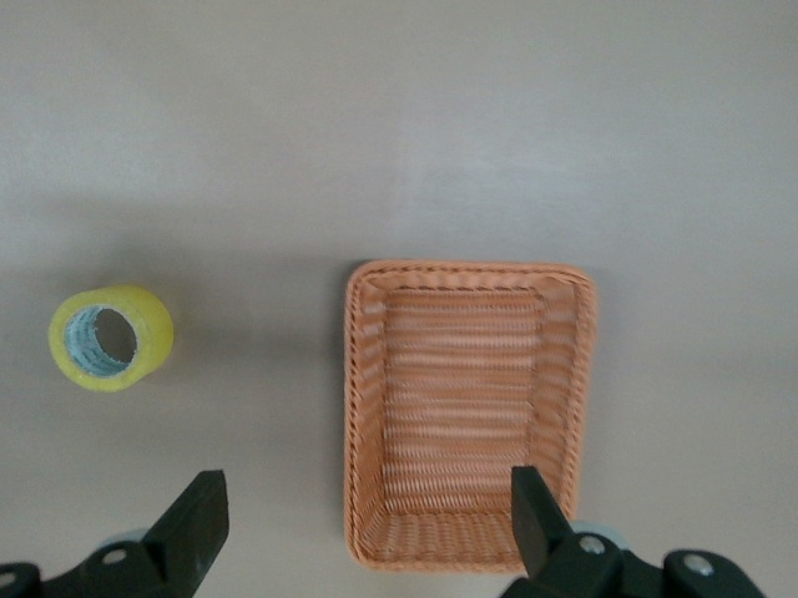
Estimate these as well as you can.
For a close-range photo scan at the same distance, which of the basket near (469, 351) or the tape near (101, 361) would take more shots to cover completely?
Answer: The basket.
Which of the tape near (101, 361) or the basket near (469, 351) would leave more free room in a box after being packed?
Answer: The tape.
